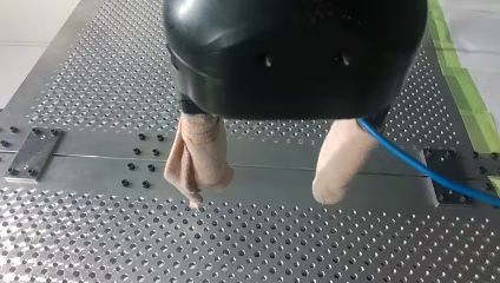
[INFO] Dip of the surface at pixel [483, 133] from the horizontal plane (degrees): 1
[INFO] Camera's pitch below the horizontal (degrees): 50
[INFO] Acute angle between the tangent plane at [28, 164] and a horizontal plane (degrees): 1
